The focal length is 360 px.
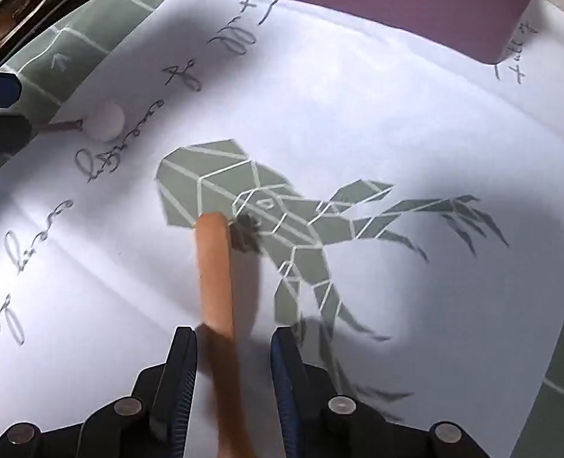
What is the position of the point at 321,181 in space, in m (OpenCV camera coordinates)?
(0.017, -0.021, 0.156)

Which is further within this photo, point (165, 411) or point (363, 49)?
point (363, 49)

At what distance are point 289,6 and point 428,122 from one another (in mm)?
116

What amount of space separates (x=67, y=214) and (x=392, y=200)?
0.151 metres

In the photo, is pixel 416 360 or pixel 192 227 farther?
pixel 192 227

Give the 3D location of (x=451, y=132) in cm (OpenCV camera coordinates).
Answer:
(8.6, -4.9, 16.2)

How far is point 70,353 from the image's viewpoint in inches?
5.11

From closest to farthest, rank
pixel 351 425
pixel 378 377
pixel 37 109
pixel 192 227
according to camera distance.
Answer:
pixel 351 425
pixel 378 377
pixel 192 227
pixel 37 109

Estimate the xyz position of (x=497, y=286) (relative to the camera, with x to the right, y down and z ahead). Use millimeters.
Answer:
(96, 23, 136)

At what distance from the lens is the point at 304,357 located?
0.129 metres

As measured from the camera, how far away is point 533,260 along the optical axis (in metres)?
0.138

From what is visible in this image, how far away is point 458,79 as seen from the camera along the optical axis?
0.174 metres

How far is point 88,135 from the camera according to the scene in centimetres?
17.4

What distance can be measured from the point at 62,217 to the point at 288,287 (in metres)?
0.113

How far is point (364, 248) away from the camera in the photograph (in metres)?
0.144

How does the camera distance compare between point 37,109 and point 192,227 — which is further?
point 37,109

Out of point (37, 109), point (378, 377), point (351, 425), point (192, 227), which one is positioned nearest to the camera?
point (351, 425)

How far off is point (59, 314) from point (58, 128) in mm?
113

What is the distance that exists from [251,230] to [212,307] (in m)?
0.038

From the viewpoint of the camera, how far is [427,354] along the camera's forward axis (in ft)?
0.419

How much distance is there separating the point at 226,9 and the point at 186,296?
0.183 m

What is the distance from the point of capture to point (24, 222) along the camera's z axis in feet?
0.494

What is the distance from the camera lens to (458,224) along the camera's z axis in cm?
14.6
